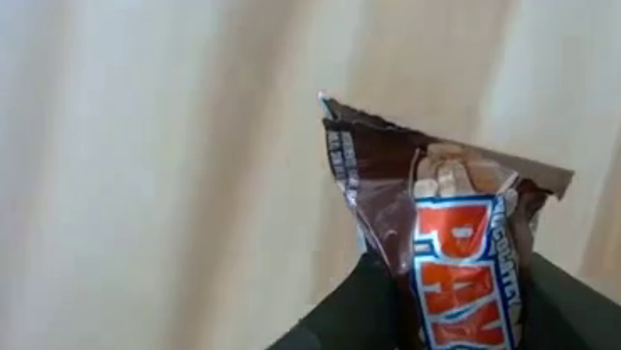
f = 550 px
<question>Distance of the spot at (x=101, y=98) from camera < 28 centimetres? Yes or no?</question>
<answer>Yes</answer>
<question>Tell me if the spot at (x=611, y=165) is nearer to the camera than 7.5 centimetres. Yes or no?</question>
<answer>No</answer>
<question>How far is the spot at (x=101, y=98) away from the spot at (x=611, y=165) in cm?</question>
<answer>16.9 centimetres</answer>
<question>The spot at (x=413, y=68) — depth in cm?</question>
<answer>17.3 centimetres</answer>
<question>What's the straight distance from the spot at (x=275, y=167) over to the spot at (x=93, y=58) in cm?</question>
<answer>6.8 centimetres</answer>
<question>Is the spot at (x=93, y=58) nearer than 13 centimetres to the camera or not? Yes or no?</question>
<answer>No</answer>
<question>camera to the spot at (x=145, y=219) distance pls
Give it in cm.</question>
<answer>19.3 centimetres</answer>
